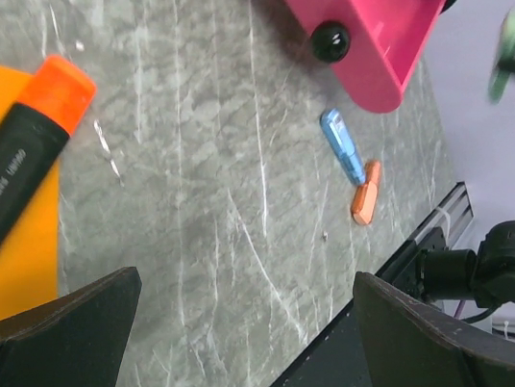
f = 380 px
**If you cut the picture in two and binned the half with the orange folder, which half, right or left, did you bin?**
left

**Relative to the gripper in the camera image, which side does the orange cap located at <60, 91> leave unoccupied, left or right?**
right

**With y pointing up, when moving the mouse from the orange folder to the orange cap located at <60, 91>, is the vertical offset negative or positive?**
positive

